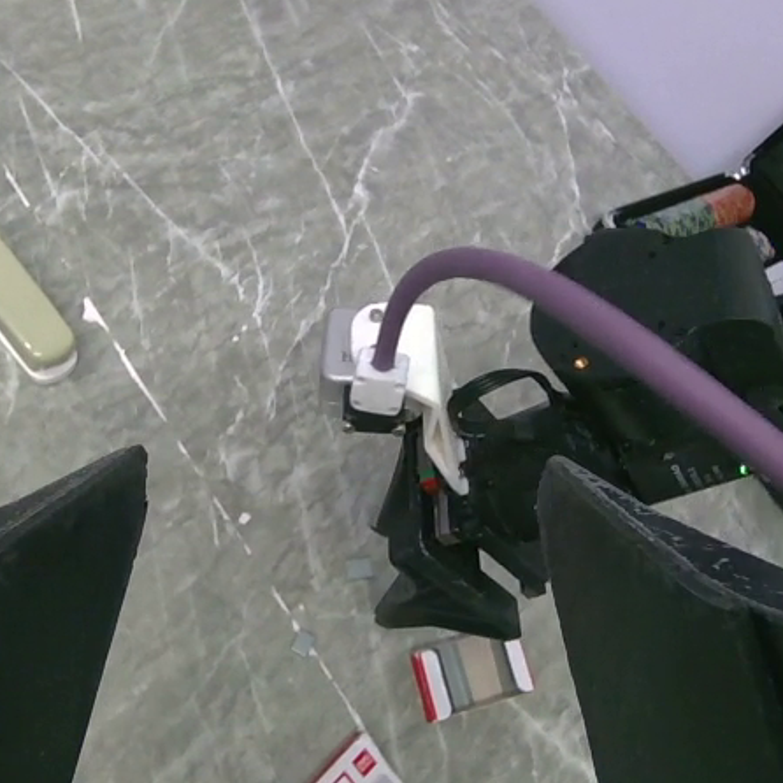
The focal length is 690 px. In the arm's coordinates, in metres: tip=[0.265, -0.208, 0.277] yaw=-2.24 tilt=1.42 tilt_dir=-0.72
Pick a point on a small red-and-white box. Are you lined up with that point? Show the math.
Small red-and-white box: at (357, 776)
Going straight down, the gripper lands at: (200, 656)
Offset right in the picture ≈ 0.086 m
Offset up in the picture ≈ -0.054 m
Picture right, in the arm's axes = (cos(yaw), sin(yaw)) = (cos(-2.24), sin(-2.24)) = (-0.620, -0.784)
Picture up, in the arm's axes = (-sin(yaw), cos(yaw)) = (0.784, -0.620)
Move = offset right · picture right + offset up · picture up = 0.086 · (-0.620, -0.784) + (-0.054) · (0.784, -0.620) = (-0.096, -0.034) m
Target = tip + move = (0.265, -0.208) + (-0.096, -0.034) = (0.169, -0.242) m
Length of the move = √((-0.096)² + (-0.034)²) = 0.102 m
Lined up (within 0.02 m)? 0.102 ≥ 0.02, so no
